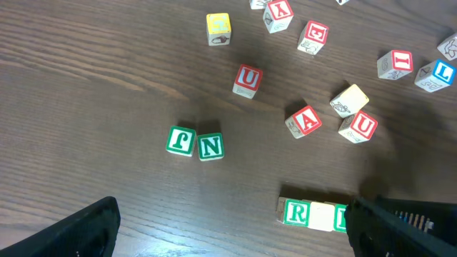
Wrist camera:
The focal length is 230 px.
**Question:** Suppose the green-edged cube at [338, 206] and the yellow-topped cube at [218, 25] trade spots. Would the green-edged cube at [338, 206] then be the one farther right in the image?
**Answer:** No.

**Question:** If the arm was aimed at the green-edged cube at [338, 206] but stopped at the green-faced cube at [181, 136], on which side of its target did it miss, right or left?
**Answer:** Left.

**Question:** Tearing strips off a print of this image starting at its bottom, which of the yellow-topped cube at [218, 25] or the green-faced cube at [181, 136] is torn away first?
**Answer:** The green-faced cube.

